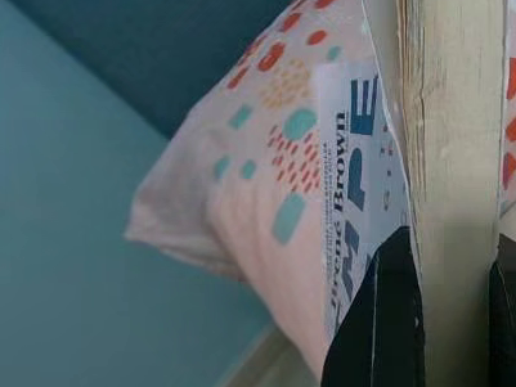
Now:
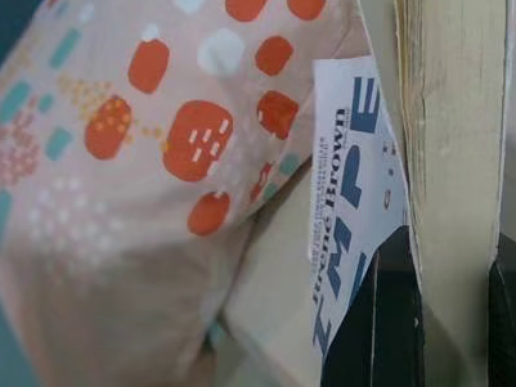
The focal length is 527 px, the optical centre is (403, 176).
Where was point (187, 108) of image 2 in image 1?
hidden
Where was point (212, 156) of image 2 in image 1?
hidden
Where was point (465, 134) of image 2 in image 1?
moved
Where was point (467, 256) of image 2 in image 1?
moved
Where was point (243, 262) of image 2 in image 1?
hidden
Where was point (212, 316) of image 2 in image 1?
hidden
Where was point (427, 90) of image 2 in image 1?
moved
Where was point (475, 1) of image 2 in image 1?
moved
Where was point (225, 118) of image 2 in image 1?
hidden
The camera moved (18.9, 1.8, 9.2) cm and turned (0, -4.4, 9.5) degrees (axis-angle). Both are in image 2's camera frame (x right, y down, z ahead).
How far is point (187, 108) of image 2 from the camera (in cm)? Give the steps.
Match in image 1: hidden, so can't triangulate
Estimated depth ≈ 29.6 cm
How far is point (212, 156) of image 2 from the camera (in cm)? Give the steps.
Match in image 1: hidden, so can't triangulate
Estimated depth ≈ 29.7 cm
